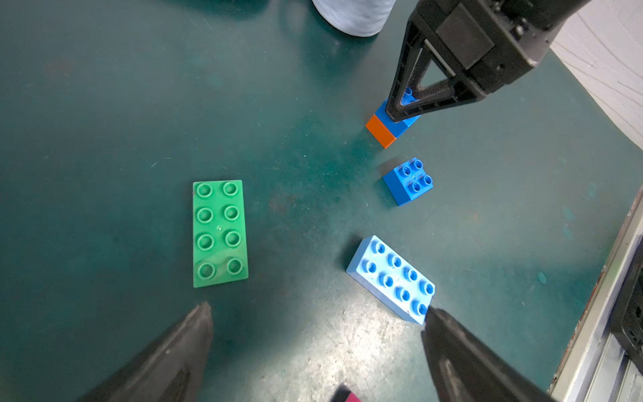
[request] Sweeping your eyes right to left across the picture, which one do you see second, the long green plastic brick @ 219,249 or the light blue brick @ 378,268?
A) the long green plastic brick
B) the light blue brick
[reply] A
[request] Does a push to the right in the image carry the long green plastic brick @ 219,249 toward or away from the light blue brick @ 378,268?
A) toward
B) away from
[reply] A
